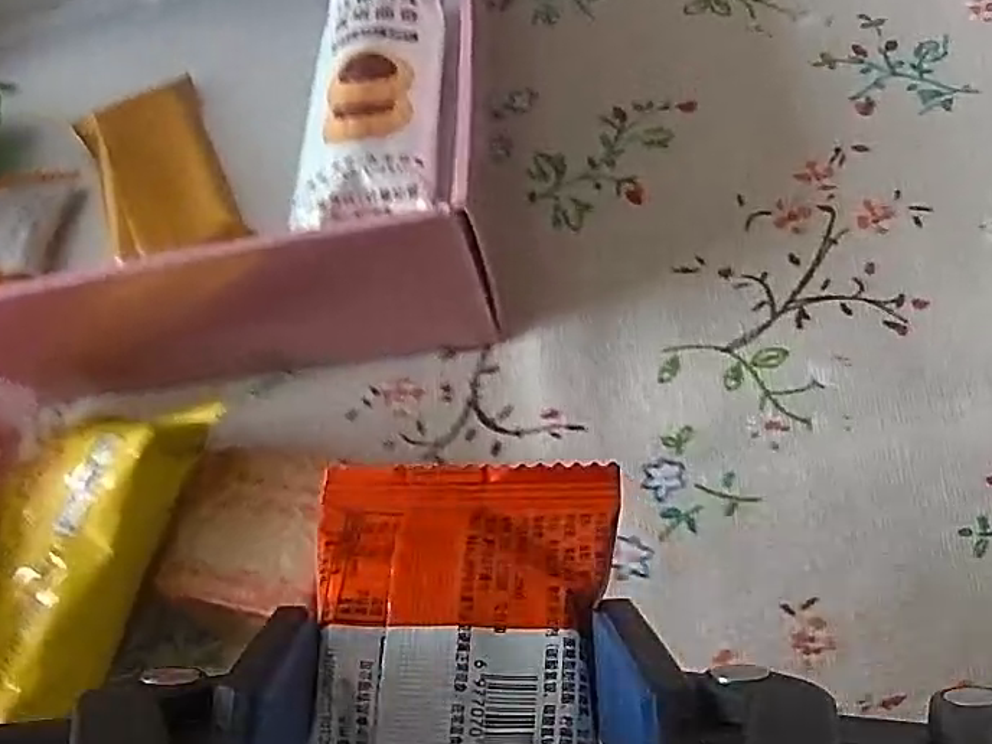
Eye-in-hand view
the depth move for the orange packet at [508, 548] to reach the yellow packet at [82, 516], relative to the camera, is farther
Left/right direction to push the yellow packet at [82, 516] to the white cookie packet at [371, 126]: right.
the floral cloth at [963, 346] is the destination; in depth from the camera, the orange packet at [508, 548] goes farther
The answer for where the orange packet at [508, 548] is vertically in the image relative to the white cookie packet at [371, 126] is down.
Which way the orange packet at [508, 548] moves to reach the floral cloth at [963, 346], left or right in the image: right.
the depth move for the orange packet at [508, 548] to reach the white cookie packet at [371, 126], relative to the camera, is farther
